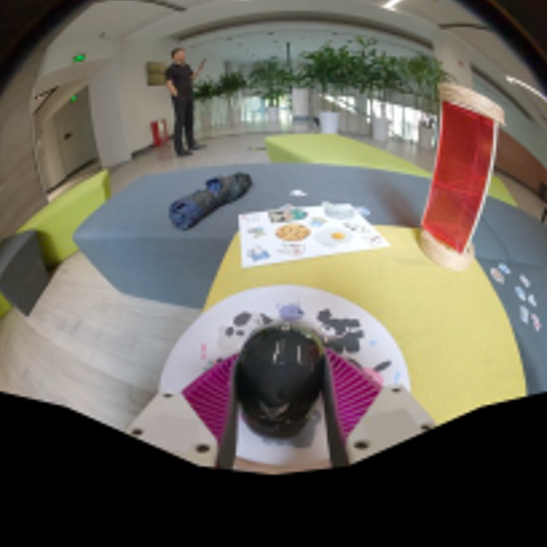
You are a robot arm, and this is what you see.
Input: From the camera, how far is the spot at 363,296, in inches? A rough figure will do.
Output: approx. 10 inches
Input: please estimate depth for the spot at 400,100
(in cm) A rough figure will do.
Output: approx. 292 centimeters
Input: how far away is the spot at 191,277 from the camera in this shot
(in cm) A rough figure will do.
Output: approx. 60 centimeters
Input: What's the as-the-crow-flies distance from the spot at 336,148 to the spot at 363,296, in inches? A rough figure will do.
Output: approx. 37 inches
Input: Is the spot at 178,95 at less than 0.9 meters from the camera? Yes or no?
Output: no
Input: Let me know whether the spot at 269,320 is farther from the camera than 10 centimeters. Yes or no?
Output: yes
